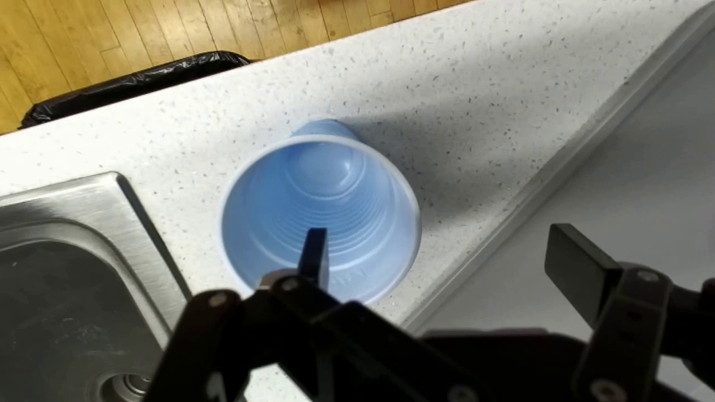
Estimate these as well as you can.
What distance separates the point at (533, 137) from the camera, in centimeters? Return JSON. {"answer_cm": 29.4}
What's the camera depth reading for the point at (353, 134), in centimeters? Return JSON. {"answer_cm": 28.7}
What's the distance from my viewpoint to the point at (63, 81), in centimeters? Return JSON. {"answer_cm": 107.1}
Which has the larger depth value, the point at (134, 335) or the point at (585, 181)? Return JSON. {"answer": "point at (134, 335)"}
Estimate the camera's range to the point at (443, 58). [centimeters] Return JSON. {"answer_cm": 27.2}
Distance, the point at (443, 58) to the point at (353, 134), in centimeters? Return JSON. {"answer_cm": 7.8}
